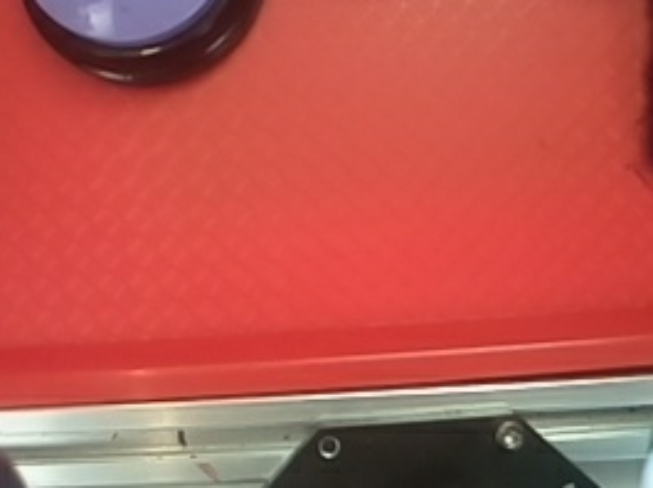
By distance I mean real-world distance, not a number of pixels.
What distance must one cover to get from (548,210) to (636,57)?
64 mm

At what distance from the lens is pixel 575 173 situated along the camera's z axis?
28.4 centimetres

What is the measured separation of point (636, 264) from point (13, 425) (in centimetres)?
22.5

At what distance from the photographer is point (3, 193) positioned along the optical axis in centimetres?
28.7

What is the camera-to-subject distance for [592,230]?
28.4 centimetres

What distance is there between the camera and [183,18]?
258 mm

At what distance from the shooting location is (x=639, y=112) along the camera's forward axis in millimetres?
283

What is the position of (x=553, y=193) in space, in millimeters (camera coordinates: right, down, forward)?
(80, -18, 284)

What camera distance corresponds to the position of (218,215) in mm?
286

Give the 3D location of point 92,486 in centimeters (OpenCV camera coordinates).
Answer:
(-8.1, 8.4, 28.5)

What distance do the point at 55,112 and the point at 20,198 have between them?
33 mm

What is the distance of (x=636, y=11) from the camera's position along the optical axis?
11.14 inches

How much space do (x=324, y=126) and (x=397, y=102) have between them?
0.027m

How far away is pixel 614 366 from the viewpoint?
0.277m

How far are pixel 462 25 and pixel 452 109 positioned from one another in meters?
0.030

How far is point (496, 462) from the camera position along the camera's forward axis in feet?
0.870

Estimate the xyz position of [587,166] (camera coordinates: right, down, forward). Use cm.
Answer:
(9.2, -2.7, 28.4)

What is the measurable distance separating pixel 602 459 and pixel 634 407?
21 millimetres
